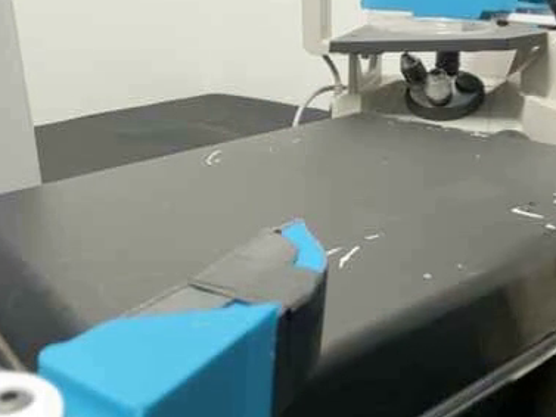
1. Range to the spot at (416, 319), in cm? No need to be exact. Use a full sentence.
The estimated depth of the spot at (416, 319) from the camera is 26 cm.
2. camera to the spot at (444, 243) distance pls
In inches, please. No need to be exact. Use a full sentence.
Looking through the camera, the spot at (444, 243) is about 12 in away.
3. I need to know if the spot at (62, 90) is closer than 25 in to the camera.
nope
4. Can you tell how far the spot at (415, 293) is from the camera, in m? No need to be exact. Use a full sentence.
Measured from the camera, the spot at (415, 293) is 0.27 m away.
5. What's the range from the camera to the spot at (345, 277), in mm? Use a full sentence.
The depth of the spot at (345, 277) is 281 mm.
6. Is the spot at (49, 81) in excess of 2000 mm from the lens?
nope
